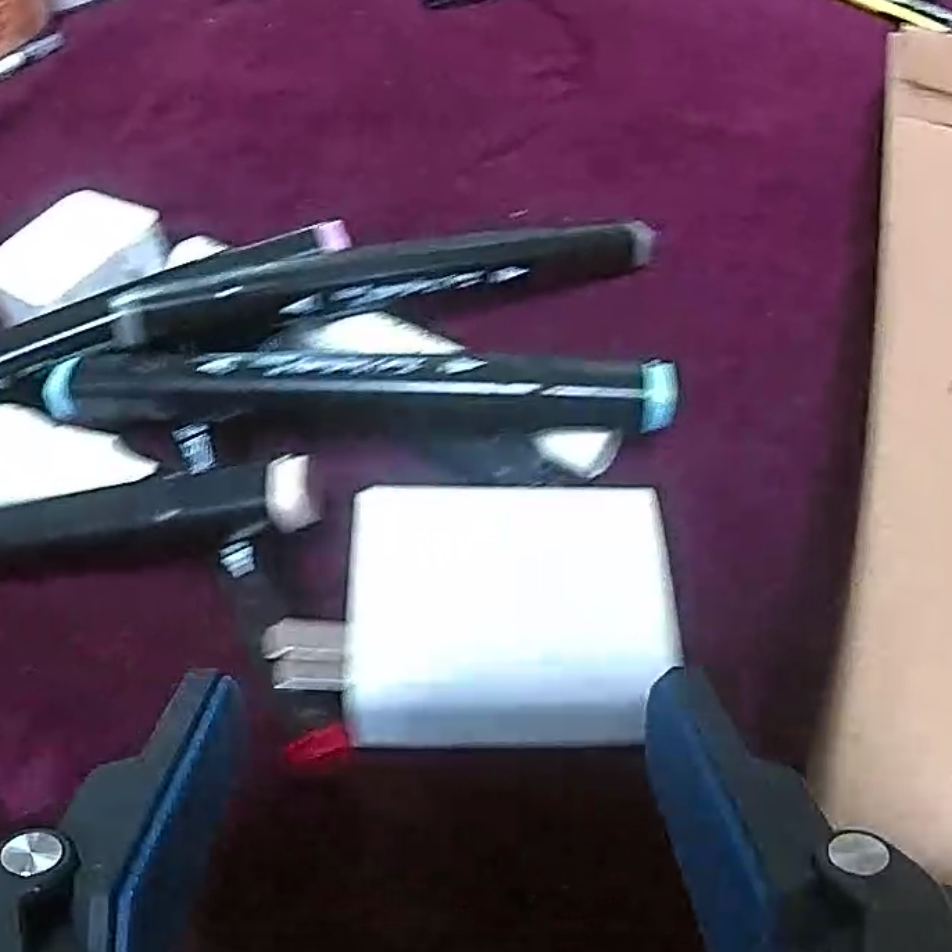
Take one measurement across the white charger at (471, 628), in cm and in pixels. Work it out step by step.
Actual size ≈ 4.7 cm
Endpoints: (471, 486), (471, 750)
Apparent size = 750 − 486 = 264 px
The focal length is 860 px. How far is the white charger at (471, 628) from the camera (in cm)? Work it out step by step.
Depth = focal length × actual size ÷ apparent size = 860 × 4.7 ÷ 264 = 15.3 cm
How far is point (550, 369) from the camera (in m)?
0.178
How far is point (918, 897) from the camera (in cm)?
6.6
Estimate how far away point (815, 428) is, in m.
0.193
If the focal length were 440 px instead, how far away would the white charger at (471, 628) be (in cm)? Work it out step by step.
Depth = focal length × actual size ÷ apparent size = 440 × 4.7 ÷ 264 = 7.8 cm
